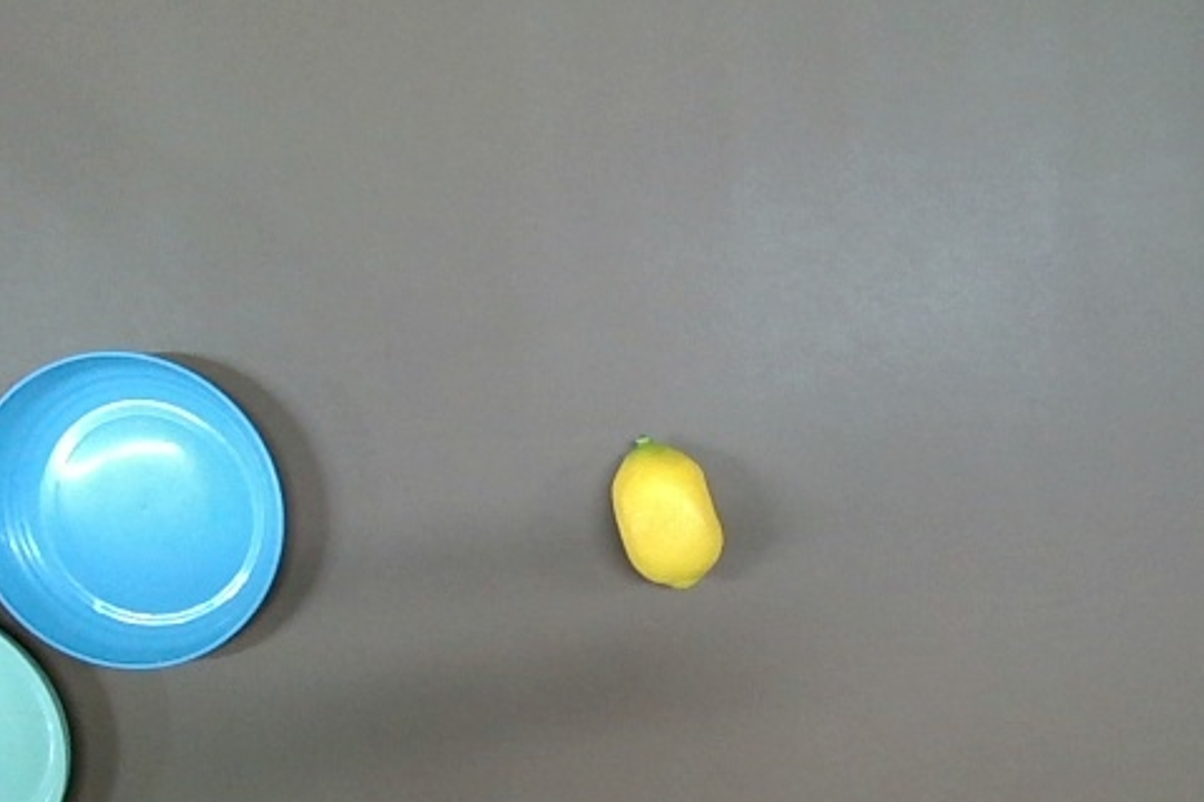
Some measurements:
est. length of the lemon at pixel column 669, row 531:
9 cm
